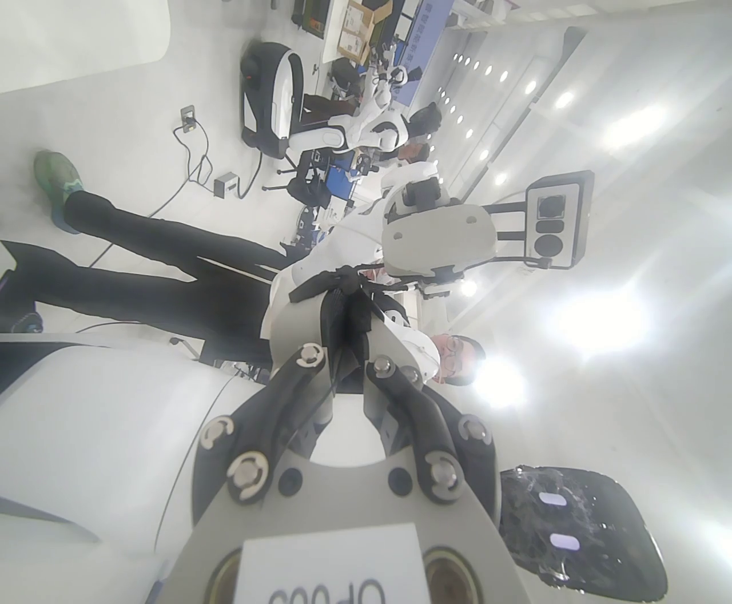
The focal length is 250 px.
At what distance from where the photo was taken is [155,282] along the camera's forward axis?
0.78 meters

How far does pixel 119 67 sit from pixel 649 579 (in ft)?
3.16

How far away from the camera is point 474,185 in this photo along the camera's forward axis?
5544 mm

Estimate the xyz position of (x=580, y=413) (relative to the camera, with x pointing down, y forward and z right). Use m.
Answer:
(1.496, 3.371, 3.028)

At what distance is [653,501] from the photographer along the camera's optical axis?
9.044ft

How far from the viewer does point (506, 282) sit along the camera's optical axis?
4503 millimetres

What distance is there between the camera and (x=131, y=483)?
264mm

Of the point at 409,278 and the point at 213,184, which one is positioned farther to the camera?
the point at 213,184

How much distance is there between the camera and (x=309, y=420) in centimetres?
8.5

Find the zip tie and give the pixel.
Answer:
(306, 289)

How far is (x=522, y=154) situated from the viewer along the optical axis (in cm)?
466.3

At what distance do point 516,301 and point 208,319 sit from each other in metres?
4.77

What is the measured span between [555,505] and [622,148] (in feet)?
16.84

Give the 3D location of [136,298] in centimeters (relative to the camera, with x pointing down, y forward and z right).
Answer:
(-0.6, 75.6, -63.9)

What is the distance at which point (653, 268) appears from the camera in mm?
3034

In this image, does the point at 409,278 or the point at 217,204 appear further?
the point at 217,204

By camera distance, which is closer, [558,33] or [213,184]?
[213,184]

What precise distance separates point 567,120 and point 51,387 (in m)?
6.18
